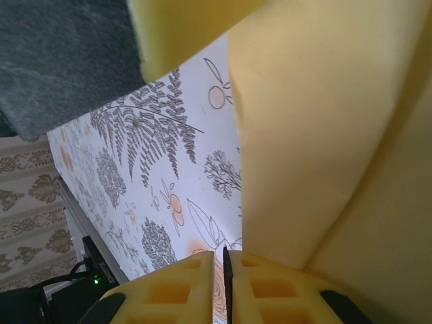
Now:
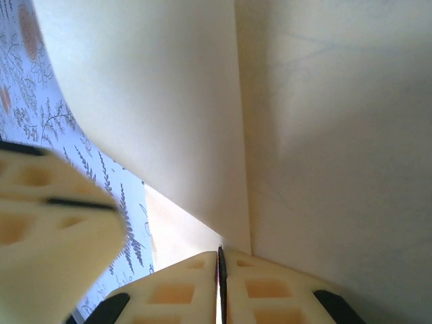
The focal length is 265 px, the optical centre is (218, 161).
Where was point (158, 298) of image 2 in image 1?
on the gripper
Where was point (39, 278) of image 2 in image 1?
out of view
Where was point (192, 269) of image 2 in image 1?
on the gripper
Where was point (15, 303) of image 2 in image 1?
out of view
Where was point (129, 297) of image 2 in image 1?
on the gripper
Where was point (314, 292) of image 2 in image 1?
on the gripper
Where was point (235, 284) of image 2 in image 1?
on the gripper
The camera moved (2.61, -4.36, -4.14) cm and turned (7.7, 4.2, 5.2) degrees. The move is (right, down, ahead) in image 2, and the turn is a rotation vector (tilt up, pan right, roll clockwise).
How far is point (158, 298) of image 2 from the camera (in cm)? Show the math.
Match in image 1: it moves with the camera, so can't triangulate
Depth ≈ 6.5 cm
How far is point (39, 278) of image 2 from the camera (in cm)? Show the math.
Match in image 1: out of view, so can't triangulate
Depth ≈ 6.4 cm
